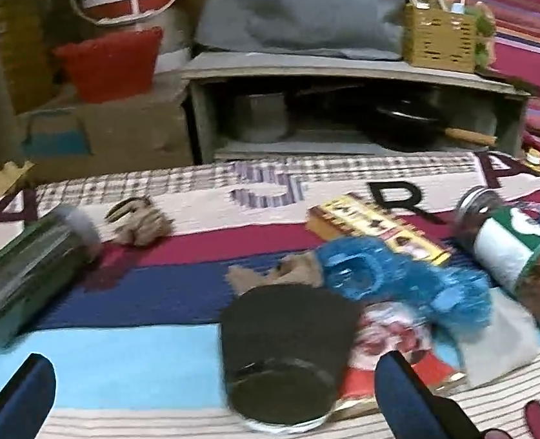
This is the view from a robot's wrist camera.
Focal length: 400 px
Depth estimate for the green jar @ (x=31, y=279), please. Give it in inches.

The depth is 10.0 in.

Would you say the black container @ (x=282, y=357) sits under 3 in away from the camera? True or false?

False.

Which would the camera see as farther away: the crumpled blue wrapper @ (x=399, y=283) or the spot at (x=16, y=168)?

The spot at (x=16, y=168) is more distant.

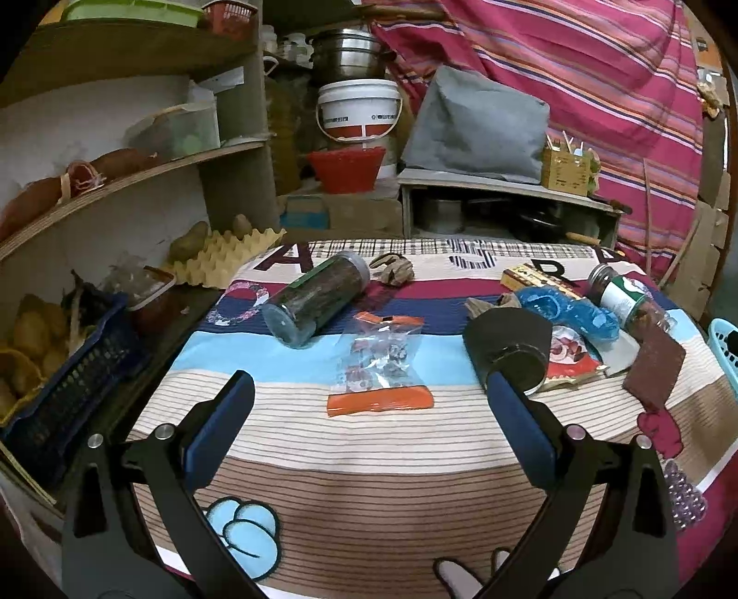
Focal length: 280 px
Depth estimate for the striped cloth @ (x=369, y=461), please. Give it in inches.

The depth is 7.0 in.

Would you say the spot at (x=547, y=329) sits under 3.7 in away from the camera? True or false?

False.

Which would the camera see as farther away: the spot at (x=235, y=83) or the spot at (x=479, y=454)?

The spot at (x=235, y=83) is more distant.

